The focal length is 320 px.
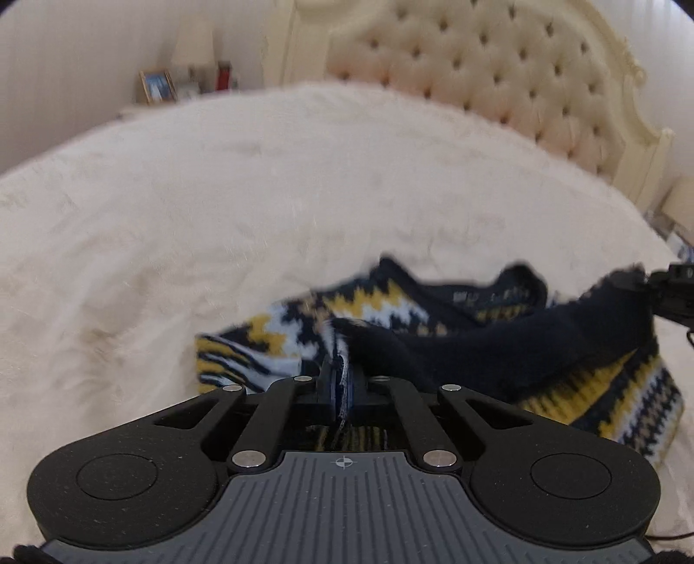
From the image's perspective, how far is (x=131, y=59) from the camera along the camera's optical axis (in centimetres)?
82.0

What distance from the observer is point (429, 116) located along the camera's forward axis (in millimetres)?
764

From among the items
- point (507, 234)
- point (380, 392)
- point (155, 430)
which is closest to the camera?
point (155, 430)

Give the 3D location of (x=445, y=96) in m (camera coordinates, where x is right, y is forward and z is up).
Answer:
(0.365, 0.969, 0.713)

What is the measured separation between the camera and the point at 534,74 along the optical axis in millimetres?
811

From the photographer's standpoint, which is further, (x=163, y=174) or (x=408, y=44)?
(x=408, y=44)

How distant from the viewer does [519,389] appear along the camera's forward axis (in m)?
0.160

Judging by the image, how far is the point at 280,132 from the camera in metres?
0.454

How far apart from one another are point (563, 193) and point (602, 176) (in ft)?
1.932

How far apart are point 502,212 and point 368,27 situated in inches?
38.25

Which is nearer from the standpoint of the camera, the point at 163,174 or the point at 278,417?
the point at 278,417

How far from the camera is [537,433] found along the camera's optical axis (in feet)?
0.204

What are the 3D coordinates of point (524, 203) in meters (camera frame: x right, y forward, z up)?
(0.330, 0.511, 0.165)

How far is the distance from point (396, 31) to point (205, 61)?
0.790 meters

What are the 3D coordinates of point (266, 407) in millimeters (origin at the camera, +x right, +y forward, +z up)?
(-21, 81, -31)

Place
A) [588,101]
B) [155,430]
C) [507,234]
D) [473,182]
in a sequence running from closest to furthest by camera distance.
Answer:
1. [155,430]
2. [507,234]
3. [473,182]
4. [588,101]

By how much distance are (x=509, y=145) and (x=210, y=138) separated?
78.3 cm

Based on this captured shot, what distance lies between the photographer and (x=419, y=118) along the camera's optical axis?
0.751m

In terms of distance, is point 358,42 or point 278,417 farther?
point 358,42

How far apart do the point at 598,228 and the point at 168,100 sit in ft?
4.980

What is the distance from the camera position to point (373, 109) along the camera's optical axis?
741 millimetres

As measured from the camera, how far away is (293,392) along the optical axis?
0.092 m

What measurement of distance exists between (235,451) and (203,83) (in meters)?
1.487
